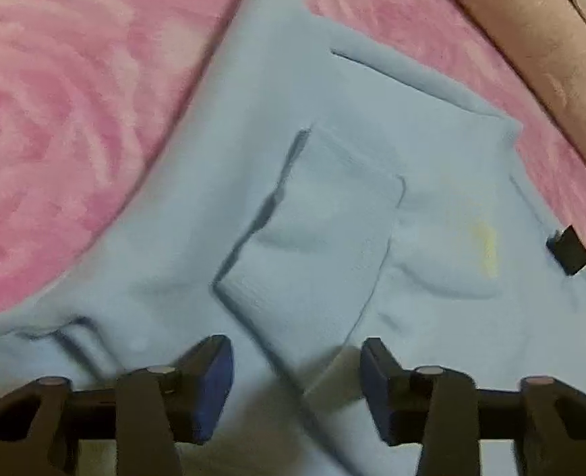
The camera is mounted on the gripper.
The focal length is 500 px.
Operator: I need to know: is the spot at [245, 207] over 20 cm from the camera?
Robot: No.
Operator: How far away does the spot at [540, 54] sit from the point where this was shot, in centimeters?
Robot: 34.5 cm.
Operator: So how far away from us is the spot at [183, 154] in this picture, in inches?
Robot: 6.3 in.
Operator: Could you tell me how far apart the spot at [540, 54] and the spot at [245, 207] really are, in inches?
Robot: 11.9 in.
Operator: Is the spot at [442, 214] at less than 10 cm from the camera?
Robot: No.
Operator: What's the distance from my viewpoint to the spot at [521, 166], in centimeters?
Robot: 31.7 cm.
